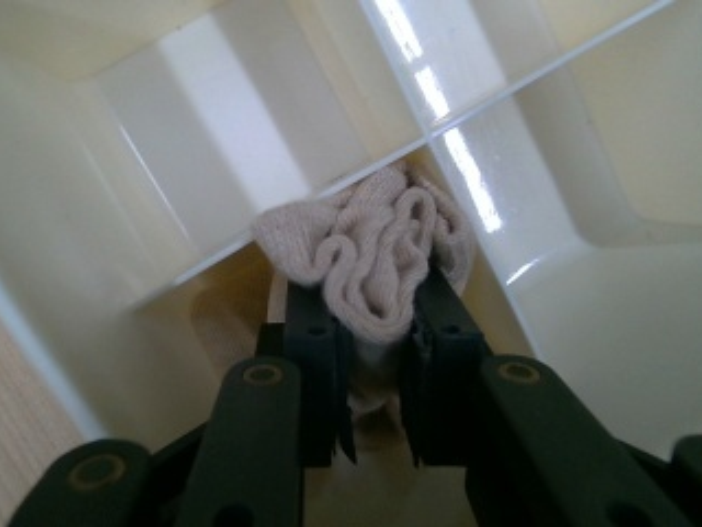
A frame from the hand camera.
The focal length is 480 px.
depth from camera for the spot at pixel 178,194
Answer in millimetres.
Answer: 130 millimetres
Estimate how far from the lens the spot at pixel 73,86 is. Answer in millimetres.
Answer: 117 millimetres
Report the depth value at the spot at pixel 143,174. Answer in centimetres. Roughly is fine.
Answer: 13 centimetres
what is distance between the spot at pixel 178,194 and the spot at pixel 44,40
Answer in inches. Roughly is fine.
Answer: 2 inches
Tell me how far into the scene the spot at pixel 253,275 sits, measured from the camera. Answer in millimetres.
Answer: 137 millimetres
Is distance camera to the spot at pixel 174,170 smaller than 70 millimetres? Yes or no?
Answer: No
